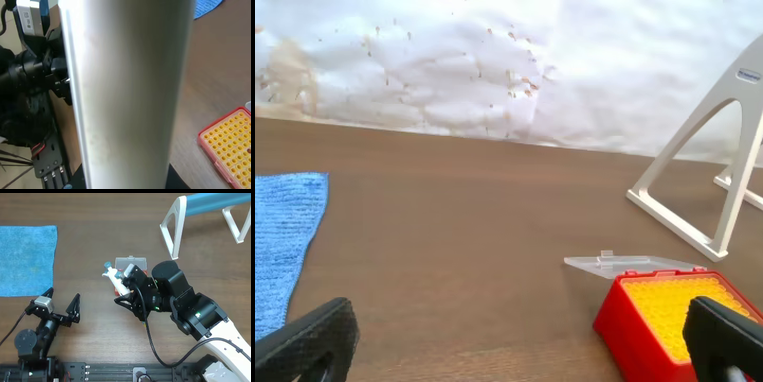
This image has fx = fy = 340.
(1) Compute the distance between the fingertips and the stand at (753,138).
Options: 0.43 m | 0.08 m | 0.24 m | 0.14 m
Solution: 0.43 m
